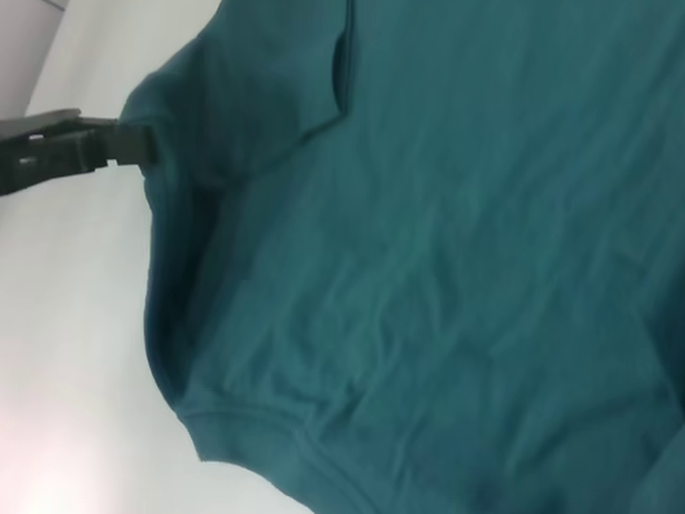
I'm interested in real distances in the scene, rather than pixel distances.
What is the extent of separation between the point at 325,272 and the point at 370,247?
0.098ft

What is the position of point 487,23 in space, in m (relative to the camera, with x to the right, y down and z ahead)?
(0.060, -0.097, 0.345)

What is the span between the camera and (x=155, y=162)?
45.6cm

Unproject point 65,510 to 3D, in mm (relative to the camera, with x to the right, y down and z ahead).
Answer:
(-169, 155, 521)

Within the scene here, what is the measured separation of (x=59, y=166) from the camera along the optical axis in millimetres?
453

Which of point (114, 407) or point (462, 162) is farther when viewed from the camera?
point (114, 407)

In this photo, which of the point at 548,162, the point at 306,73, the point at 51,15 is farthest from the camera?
the point at 51,15

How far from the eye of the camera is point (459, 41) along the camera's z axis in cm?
35.5

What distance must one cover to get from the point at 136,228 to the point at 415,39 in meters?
0.264

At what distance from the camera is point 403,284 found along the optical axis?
336 millimetres

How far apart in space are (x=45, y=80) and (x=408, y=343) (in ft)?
2.049

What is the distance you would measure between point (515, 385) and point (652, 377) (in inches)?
1.97

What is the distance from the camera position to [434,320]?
0.316 meters

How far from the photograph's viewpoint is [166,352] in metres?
0.469

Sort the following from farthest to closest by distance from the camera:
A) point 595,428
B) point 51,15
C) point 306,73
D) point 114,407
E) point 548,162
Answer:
point 51,15 > point 114,407 > point 306,73 > point 548,162 > point 595,428

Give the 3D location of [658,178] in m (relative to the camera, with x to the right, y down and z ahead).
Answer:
(0.100, -0.025, 0.259)

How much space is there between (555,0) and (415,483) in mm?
189

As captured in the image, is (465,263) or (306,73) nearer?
(465,263)

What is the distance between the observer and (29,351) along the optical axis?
0.646m

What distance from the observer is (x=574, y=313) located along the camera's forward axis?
26.8 cm

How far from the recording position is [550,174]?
0.966ft

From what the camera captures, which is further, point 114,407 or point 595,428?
point 114,407

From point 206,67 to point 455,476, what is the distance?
32.0 cm
